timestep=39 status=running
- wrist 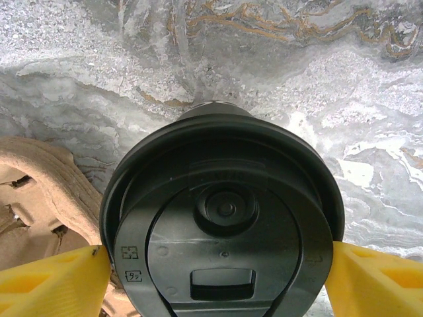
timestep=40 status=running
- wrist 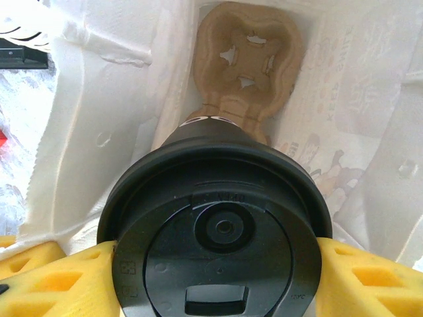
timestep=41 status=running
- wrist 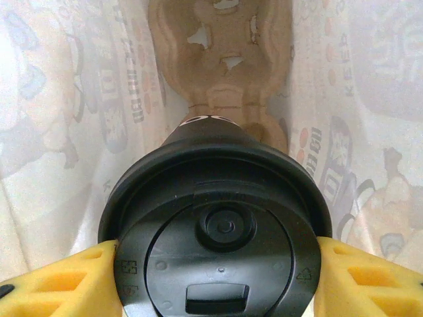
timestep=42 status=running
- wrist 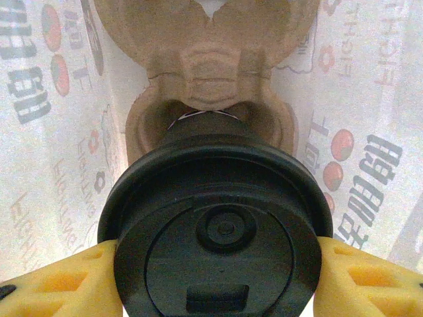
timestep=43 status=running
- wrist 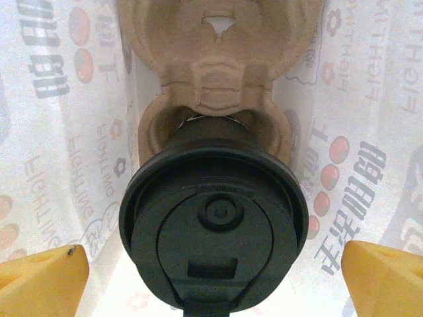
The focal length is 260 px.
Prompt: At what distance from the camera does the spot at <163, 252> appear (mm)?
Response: 103 millimeters from the camera.

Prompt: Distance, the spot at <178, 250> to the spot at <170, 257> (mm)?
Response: That's roughly 5 millimeters.

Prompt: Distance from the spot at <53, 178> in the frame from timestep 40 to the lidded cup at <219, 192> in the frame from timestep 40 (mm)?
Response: The distance is about 60 millimeters.

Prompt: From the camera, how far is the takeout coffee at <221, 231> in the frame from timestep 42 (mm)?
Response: Roughly 75 millimeters.

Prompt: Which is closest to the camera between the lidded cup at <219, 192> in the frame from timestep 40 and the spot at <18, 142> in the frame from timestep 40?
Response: I'd say the lidded cup at <219, 192> in the frame from timestep 40.

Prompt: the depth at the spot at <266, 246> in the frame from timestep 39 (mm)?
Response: I'd say 82 millimeters.

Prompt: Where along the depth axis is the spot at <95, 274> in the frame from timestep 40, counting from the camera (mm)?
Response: The depth is 72 millimeters.

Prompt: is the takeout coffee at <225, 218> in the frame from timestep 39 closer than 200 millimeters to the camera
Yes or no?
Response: Yes.

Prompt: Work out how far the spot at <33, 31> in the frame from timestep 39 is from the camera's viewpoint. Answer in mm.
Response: The spot at <33, 31> in the frame from timestep 39 sits about 164 millimeters away.

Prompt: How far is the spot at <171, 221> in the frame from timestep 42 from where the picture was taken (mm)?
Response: Estimated at 70 millimeters.

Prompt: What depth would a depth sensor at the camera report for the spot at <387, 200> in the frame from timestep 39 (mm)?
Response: Roughly 219 millimeters from the viewpoint.

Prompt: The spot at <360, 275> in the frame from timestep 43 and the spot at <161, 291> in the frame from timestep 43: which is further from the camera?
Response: The farther one is the spot at <161, 291> in the frame from timestep 43.

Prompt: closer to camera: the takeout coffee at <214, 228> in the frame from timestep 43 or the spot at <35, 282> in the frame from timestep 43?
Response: The spot at <35, 282> in the frame from timestep 43 is nearer the lens.

